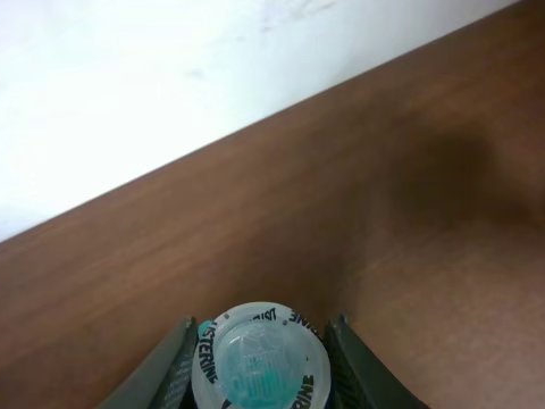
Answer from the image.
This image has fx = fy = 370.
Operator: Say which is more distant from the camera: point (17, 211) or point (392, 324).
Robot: Point (17, 211).
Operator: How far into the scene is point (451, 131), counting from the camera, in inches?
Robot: 17.3 inches.
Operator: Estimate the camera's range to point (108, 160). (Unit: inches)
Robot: 16.4 inches.
